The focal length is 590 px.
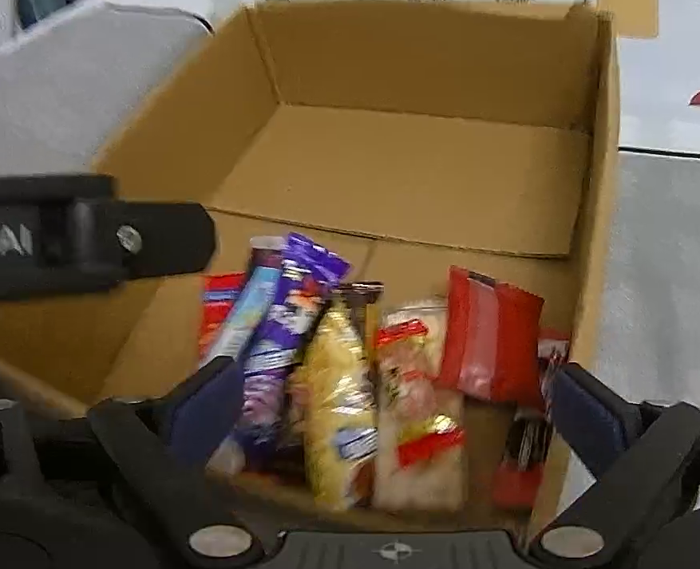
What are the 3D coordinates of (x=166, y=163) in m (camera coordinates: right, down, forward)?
(-0.127, -0.081, 0.393)

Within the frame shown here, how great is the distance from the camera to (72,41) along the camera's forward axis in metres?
0.40

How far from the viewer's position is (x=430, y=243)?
37.8 centimetres

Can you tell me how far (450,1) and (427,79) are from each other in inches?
2.68

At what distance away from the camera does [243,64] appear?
0.45m

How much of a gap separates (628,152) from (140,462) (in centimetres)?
44.9

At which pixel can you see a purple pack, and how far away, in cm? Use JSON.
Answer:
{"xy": [283, 339], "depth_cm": 30.0}

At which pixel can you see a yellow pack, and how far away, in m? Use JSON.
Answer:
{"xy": [336, 404], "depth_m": 0.273}

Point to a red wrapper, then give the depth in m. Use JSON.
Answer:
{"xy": [492, 343], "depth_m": 0.283}

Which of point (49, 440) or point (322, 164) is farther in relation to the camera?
point (322, 164)

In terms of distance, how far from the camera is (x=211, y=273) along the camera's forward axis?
40.1 cm

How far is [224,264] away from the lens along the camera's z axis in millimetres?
403

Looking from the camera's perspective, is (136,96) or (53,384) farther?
(136,96)

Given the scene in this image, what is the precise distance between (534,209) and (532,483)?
19.0cm

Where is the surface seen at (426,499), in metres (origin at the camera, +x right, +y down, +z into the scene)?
(0.032, 0.094, 0.247)

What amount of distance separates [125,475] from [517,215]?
0.34 metres

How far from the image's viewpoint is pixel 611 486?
68 millimetres

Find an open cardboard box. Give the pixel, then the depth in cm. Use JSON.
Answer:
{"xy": [435, 53], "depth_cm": 41.0}

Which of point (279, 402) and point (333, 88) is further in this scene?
point (333, 88)

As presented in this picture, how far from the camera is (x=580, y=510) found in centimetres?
6.4

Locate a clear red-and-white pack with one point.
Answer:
[419,410]

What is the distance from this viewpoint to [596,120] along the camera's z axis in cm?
36.4
